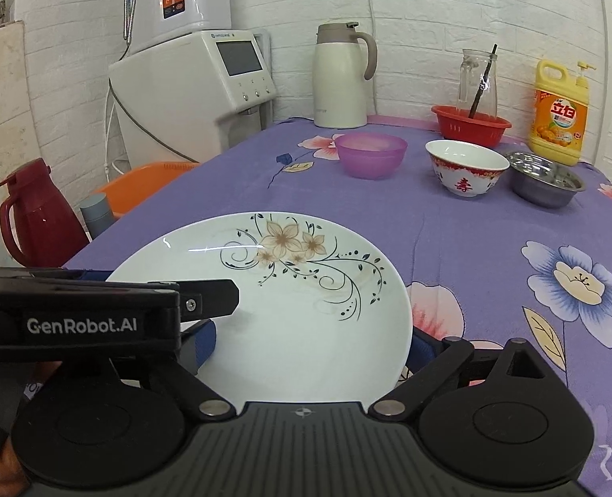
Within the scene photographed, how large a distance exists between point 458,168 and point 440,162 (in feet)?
0.08

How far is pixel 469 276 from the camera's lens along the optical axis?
0.22m

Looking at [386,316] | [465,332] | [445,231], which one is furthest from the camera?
[445,231]

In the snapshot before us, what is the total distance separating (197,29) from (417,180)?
23.81 inches

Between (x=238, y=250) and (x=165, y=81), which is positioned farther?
(x=165, y=81)

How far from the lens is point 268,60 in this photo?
704mm

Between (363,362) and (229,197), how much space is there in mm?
286

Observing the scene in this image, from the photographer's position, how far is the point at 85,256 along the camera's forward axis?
10.72 inches

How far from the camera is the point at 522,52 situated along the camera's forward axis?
45.5 cm

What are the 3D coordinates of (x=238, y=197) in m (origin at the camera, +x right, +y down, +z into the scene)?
(-0.083, -0.062, 0.355)

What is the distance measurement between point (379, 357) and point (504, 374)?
59mm

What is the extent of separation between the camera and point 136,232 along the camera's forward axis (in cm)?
30.6

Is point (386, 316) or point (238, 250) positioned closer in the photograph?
point (386, 316)

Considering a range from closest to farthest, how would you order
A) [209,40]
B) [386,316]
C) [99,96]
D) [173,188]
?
[386,316], [173,188], [209,40], [99,96]

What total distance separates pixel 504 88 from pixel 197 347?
80.6 cm

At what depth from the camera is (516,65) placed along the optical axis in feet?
1.59

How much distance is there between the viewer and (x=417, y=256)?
0.24 m

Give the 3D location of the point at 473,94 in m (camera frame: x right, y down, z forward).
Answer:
(0.341, -0.313, 0.475)

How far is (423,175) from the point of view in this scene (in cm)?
38.6

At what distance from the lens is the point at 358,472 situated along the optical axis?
0.04 m

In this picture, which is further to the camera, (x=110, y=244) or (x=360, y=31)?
(x=360, y=31)

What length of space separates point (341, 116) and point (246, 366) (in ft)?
2.00

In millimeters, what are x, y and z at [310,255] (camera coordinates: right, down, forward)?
(3, 4, 178)
